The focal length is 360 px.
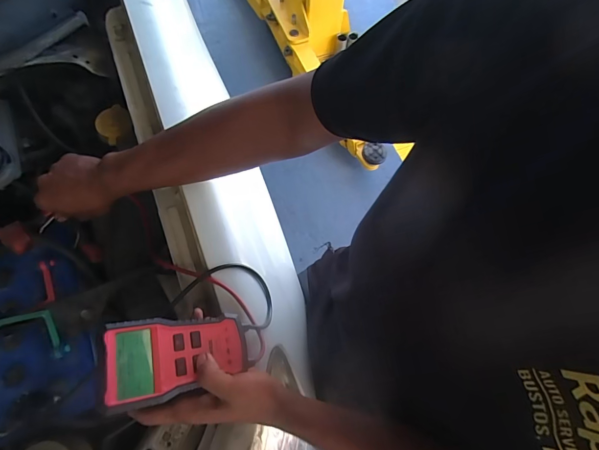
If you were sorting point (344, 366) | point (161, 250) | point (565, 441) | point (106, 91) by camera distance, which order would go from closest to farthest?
1. point (565, 441)
2. point (344, 366)
3. point (161, 250)
4. point (106, 91)

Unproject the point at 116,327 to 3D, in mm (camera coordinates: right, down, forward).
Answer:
(-181, 101, 352)

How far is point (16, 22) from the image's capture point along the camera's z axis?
53.8 cm

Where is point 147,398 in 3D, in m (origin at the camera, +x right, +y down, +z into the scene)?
(-0.144, 0.164, 0.337)

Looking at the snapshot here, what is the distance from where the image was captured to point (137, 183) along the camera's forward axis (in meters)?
0.445

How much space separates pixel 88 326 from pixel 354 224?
121.4cm

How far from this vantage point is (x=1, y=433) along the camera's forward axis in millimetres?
453

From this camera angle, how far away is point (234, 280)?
1.492 ft

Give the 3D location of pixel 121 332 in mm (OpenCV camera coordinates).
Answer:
(-176, 106, 352)

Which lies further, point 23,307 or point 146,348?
point 23,307

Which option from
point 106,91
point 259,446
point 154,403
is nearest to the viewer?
point 154,403

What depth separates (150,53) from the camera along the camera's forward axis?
1.693 feet

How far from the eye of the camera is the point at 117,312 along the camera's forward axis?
23.74 inches

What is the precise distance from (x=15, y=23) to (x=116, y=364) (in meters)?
0.542

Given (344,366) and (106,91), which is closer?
(344,366)

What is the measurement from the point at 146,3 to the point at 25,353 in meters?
0.539

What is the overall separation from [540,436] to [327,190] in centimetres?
134.9

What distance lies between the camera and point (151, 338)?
36.1 cm

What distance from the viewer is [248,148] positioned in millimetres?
411

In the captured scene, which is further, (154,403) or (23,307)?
(23,307)

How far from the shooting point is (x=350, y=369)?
492 millimetres

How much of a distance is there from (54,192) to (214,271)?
0.240 metres

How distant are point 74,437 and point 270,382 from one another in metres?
0.315
